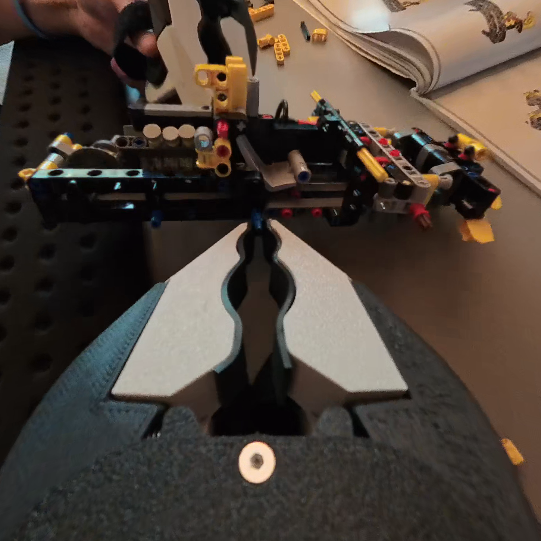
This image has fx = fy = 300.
Question: Find the depth of the spot at (57, 517). Report lengths in inches.
Answer: 1.8 inches

Question: Where along the depth axis is the spot at (12, 402), counting from the camera (inches)?
Answer: 5.5 inches

Question: Does the spot at (477, 521) sit beyond the 0.7 inches mark from the camera?
Answer: Yes

Question: For the spot at (240, 105) and the spot at (171, 62), whose distance to the camera is larger?
Answer: The spot at (171, 62)

Question: Tell me the distance from the viewpoint to the spot at (220, 132). Report lengths in inches.
Answer: 5.0 inches

Question: How far is the spot at (199, 327) from where the picture was taken (inches)?
Answer: 3.1 inches

